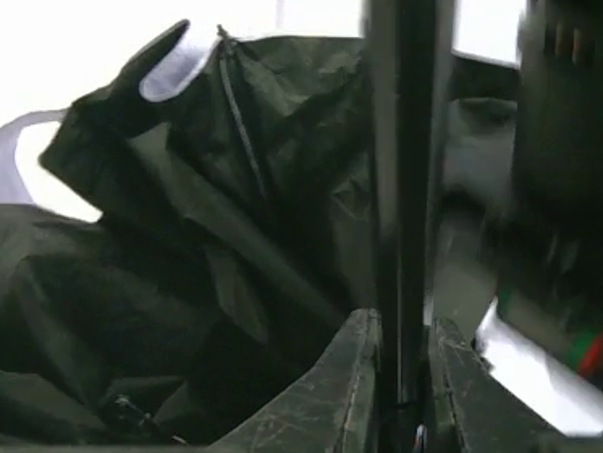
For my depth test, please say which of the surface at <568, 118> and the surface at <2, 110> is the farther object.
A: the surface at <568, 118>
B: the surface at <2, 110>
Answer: B
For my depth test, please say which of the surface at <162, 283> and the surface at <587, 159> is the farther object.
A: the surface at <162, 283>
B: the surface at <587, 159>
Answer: A
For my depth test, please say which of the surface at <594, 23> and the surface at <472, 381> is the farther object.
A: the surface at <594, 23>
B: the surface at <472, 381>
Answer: A
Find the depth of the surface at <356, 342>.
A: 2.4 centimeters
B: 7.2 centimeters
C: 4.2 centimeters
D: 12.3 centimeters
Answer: D
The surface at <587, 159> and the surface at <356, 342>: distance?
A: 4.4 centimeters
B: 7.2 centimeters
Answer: B
